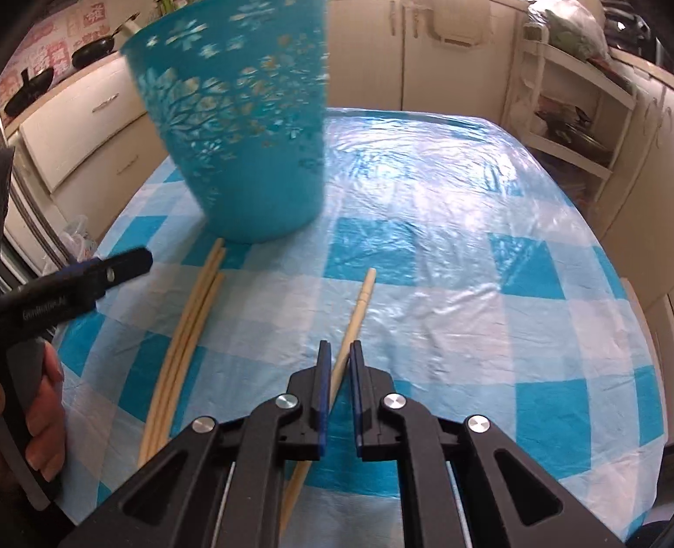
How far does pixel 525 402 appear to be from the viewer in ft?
0.32

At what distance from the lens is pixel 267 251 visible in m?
0.18

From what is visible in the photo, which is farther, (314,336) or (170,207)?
(170,207)

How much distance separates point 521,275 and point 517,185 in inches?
4.76

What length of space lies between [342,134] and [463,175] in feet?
0.47

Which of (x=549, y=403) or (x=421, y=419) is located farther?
(x=549, y=403)

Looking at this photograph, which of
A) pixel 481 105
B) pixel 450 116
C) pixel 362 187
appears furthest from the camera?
pixel 481 105

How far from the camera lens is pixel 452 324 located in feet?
0.44

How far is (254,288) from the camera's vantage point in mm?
159

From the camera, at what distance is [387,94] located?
31.41 inches

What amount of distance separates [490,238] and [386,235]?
0.256ft

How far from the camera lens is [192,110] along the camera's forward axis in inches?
3.82

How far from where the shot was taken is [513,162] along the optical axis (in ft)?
0.78

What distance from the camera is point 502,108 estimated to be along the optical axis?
67.3cm

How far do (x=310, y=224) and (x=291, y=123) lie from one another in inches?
3.12

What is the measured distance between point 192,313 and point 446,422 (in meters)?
0.15

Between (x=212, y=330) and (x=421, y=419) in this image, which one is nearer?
(x=421, y=419)

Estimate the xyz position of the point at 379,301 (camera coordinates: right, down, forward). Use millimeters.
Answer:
(24, 15, 148)

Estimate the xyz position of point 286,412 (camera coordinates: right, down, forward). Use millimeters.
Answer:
(-15, 41, 71)

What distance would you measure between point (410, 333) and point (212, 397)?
109mm

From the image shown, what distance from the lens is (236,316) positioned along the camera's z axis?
0.484 feet

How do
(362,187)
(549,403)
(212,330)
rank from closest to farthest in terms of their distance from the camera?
1. (549,403)
2. (212,330)
3. (362,187)

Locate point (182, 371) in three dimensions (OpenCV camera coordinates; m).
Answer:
(-0.086, 0.053, 0.124)
